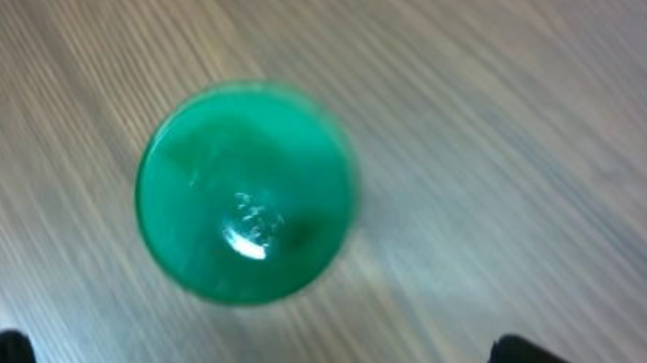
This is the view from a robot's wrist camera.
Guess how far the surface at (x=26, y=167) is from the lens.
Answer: It's roughly 21.4 cm from the lens.
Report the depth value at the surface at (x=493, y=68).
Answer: 22.8 cm or so.
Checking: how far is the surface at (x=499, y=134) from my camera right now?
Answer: It's roughly 22.3 cm from the lens.
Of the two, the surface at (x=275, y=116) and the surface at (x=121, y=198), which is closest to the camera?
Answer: The surface at (x=275, y=116) is closest.
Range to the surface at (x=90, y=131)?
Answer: Estimated at 21.8 cm.
